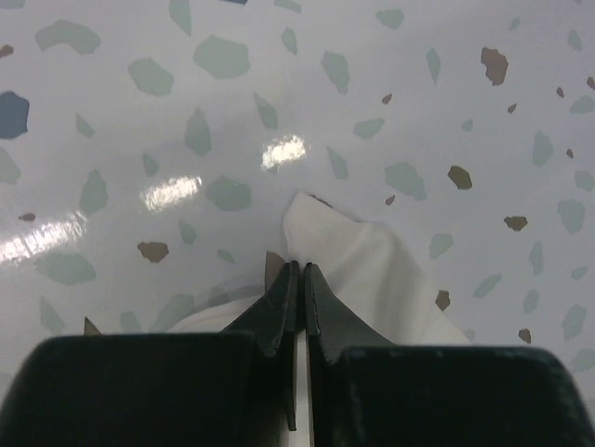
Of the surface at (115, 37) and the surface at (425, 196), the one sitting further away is the surface at (425, 196).
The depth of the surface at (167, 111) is 13.3 centimeters.
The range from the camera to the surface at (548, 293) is 18.5 centimeters.
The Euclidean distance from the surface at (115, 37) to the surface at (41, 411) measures 13.3 centimeters.
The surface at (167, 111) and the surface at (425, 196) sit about 11.1 centimeters from each other.
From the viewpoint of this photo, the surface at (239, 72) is 13.6 centimeters away.
